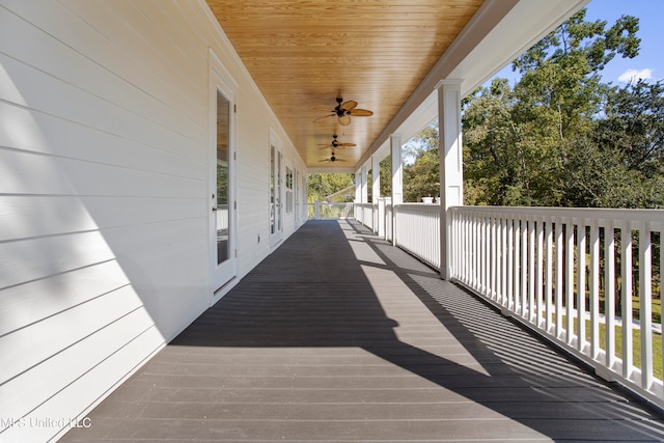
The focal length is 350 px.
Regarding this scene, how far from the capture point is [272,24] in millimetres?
3273

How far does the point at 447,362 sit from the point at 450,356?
0.09m

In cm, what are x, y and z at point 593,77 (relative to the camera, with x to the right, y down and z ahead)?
(1413, -778, 1883)

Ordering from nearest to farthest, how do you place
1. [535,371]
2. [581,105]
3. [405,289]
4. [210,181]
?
[535,371], [210,181], [405,289], [581,105]

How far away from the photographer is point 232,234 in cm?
394

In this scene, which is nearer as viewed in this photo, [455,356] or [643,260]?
[643,260]

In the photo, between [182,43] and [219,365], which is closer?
[219,365]

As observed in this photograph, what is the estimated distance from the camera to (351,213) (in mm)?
19781

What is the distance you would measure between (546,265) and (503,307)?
0.69 meters

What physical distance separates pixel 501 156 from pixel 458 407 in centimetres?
2113

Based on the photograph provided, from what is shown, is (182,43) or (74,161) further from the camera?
(182,43)

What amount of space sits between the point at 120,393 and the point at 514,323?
8.79 feet

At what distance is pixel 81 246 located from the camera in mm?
1558

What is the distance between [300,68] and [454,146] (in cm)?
215

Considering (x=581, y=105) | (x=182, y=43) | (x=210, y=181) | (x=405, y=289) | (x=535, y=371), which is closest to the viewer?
(x=535, y=371)

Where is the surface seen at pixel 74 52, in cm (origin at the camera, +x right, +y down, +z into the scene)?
(-112, -73, 151)

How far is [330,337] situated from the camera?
97.5 inches

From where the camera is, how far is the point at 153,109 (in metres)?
2.18

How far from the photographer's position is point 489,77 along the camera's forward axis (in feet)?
13.8

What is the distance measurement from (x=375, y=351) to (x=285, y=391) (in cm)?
70

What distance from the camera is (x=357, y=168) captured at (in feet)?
50.5

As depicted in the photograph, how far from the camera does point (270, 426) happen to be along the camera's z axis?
1510mm

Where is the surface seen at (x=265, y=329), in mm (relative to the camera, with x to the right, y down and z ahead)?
(-505, 814, 2635)
